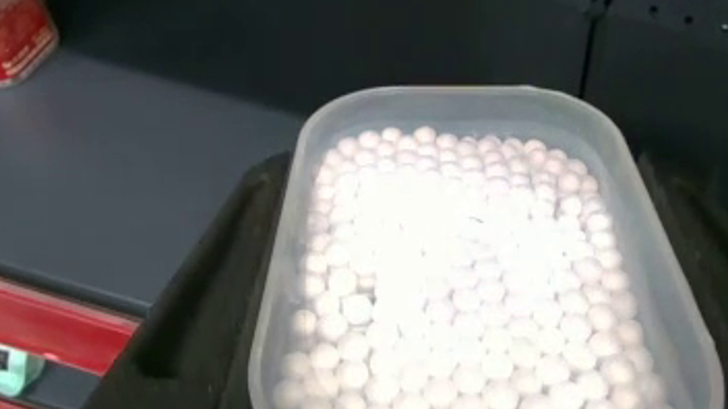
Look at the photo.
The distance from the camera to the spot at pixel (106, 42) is 16 inches.
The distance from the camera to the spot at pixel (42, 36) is 16 inches.
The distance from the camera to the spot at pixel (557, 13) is 18 inches.
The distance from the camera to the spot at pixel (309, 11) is 17 inches.
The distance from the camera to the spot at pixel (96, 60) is 16 inches.
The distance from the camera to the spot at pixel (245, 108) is 15 inches.
